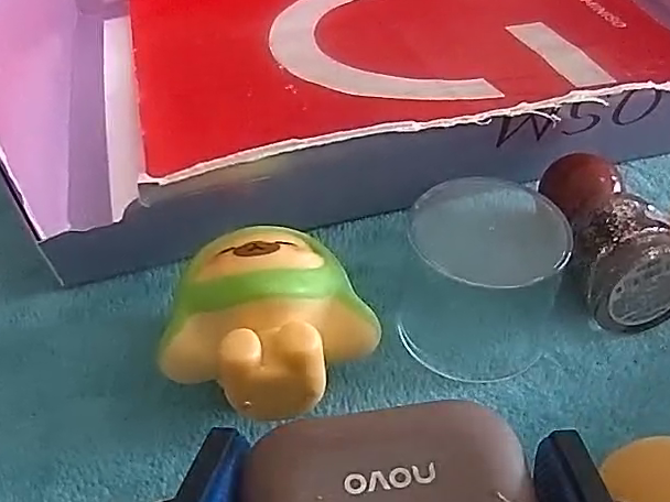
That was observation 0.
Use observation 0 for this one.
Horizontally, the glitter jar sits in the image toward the right.
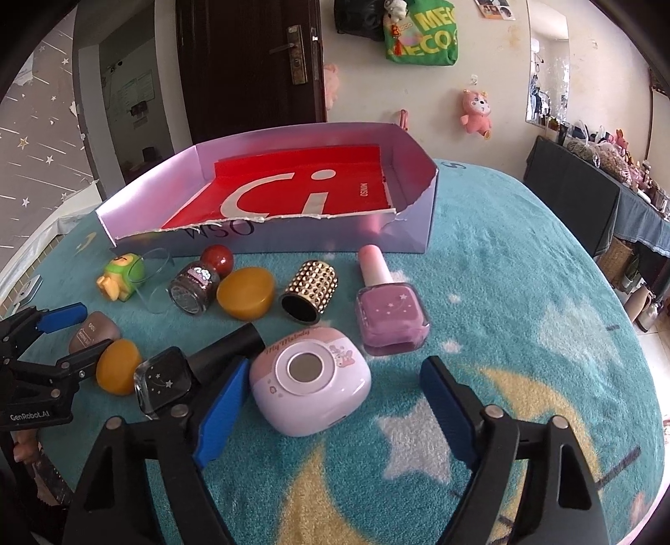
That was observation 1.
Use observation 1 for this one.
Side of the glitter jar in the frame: left.
